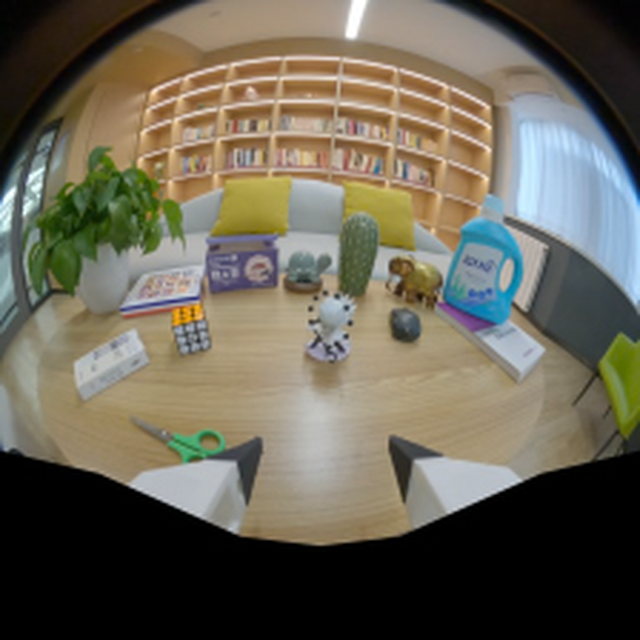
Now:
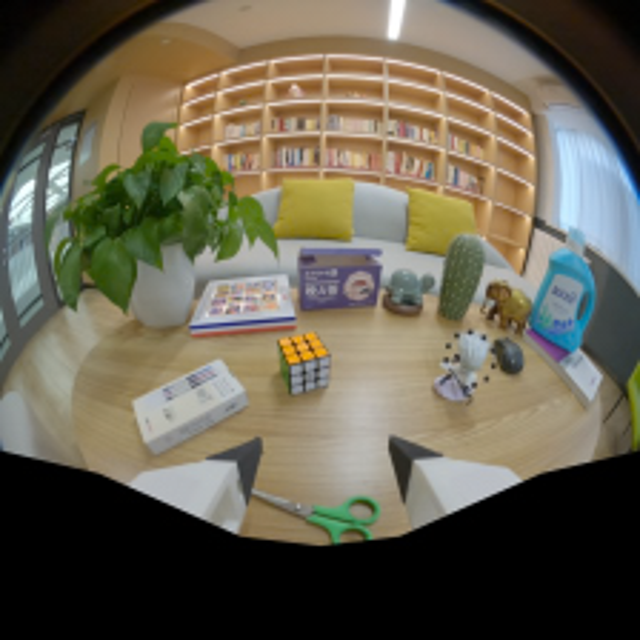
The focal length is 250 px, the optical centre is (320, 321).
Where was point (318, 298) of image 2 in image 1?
[223, 281]
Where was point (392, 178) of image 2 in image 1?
[340, 175]
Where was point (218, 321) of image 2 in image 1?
[140, 303]
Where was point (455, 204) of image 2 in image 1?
[393, 195]
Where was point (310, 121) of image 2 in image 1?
[262, 122]
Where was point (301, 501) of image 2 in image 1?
[166, 430]
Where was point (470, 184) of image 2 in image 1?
[420, 178]
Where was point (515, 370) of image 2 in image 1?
[412, 338]
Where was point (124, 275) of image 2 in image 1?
[71, 266]
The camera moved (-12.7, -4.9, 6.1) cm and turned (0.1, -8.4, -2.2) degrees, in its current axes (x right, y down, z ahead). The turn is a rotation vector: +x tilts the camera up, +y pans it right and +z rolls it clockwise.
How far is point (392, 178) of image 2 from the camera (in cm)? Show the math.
Match in image 1: (340, 175)
Lens distortion: too large to triangulate
Estimated depth ≈ 201.0 cm
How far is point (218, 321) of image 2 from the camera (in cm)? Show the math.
Match in image 1: (140, 303)
Lens distortion: too large to triangulate
Estimated depth ≈ 40.2 cm
